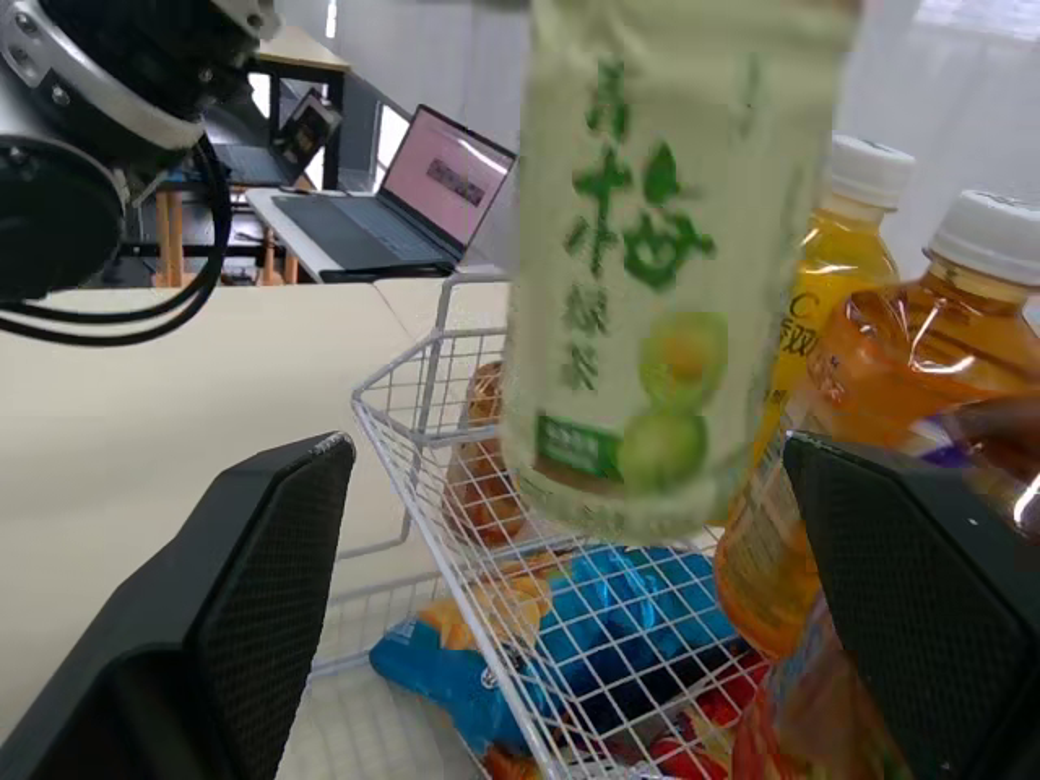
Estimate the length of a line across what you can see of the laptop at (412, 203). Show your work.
Physical size ≈ 36.0 cm
Edge pixels: (331, 256), (500, 147)
Size in pixels = √((500 - 331)² + (256 - 147)²) = 201 px
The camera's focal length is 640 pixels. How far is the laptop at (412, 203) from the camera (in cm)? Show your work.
Distance from the camera = focal length × physical size / size in pixels = 640 × 36.0 / 201 = 114.6 cm
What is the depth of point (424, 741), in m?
0.315
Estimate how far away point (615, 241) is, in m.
0.113
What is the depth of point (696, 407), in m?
0.124
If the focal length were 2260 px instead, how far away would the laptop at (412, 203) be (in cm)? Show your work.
Distance from the camera = focal length × physical size / size in pixels = 2260 × 36.0 / 201 = 404.8 cm
